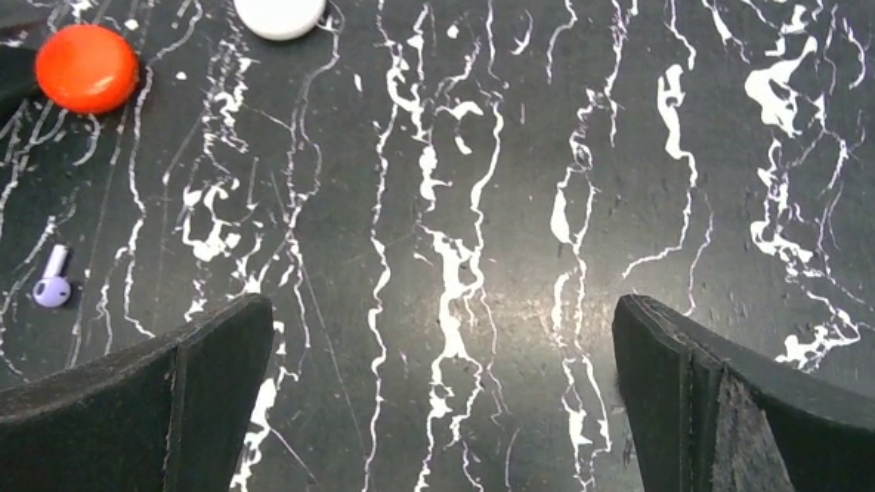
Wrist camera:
In the camera image, does the round red pod fail to be on the gripper's left?

No.

Gripper yanks the purple earbud near (x=50, y=293) sideways, camera view: which way does it go, left or right?

Right.

If we cropped this photo down to only its left half, would the round red pod still be in it?

Yes.

